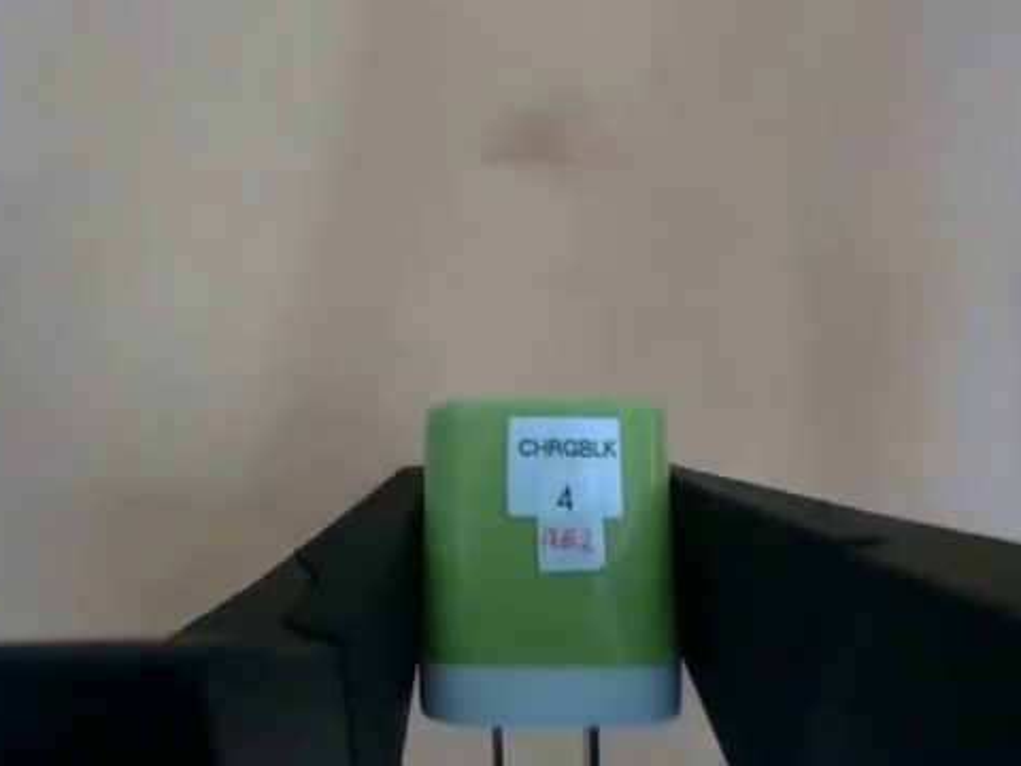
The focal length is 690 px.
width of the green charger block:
3 centimeters.
